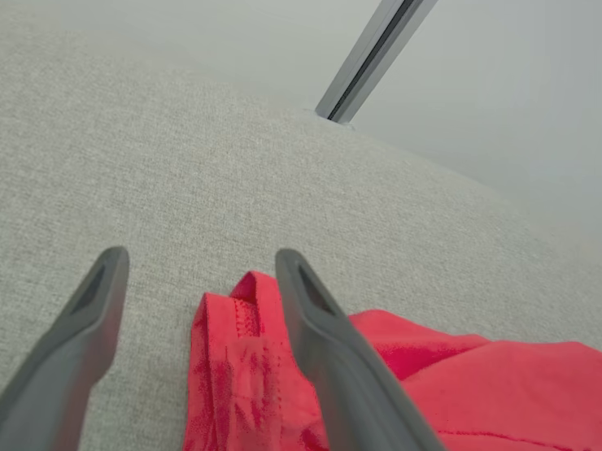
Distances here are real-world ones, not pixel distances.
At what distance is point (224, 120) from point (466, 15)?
19.63 inches

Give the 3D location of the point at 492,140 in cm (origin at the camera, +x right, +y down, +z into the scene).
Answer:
(33.2, -15.1, 78.4)

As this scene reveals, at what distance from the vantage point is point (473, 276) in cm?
30.0

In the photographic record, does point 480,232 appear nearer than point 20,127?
No

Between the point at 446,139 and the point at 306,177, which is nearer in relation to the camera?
the point at 306,177

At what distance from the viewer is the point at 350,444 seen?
0.220ft

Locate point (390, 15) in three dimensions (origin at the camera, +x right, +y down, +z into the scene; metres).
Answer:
(0.127, -0.309, 0.619)

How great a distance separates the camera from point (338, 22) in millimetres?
614

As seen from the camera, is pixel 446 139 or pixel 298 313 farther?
pixel 446 139

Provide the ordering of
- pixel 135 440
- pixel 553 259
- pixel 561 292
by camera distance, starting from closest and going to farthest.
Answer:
pixel 135 440 → pixel 561 292 → pixel 553 259

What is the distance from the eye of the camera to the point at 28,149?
0.185m

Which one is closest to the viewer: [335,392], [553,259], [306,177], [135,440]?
[335,392]

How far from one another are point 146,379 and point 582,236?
498 mm

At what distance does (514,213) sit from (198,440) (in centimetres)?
40.2

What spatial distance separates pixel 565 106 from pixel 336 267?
69.4 cm

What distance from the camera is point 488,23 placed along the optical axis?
0.646 m

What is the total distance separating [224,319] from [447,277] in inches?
6.94

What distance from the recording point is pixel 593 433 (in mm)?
225

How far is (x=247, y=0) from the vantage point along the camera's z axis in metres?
0.574

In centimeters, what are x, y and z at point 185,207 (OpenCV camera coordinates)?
(-6.3, -1.0, 21.1)

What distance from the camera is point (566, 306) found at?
0.335m

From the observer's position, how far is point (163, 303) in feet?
0.542

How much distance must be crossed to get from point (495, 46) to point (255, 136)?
53.0 centimetres
